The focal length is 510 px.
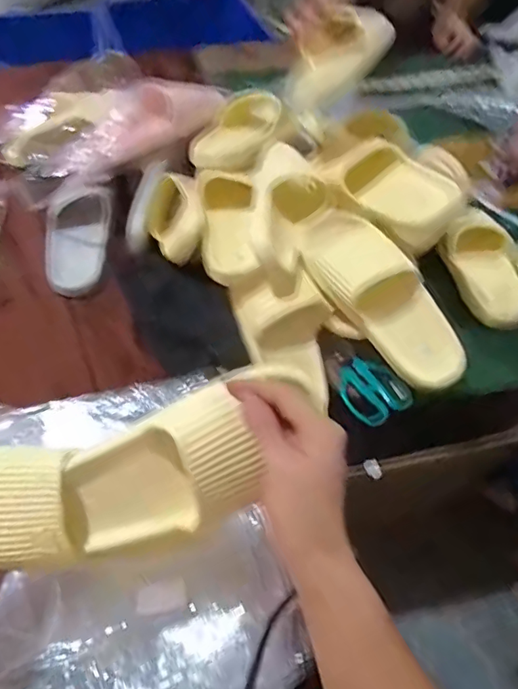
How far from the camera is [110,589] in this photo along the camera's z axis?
1.576ft

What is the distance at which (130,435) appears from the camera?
39.4 cm

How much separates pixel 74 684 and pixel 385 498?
860 mm

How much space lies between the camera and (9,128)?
896 millimetres

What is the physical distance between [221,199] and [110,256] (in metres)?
0.225

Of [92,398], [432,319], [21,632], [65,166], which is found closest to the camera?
[21,632]

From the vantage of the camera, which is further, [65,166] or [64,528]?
[65,166]

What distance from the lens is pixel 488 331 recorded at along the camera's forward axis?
2.725 ft

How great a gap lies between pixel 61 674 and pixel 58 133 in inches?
34.05

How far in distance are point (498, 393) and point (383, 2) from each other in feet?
3.684

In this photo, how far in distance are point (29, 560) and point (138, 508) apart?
0.102 meters

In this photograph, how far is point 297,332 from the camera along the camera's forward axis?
0.696 metres

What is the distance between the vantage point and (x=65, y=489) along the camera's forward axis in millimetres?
397

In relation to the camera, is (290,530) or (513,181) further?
(513,181)

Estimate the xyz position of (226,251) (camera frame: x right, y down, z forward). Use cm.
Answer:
(-5.0, -12.7, 69.4)

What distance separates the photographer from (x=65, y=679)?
0.438 meters

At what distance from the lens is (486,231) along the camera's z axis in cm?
88.5

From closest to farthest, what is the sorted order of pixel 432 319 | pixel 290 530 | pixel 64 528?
pixel 290 530
pixel 64 528
pixel 432 319

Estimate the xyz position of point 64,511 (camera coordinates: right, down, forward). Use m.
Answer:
(-0.163, 0.139, 0.399)

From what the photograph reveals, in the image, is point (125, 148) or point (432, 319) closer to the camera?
point (432, 319)

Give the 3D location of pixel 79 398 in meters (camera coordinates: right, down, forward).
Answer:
(-0.233, 0.069, 0.620)

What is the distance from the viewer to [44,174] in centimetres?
80.6
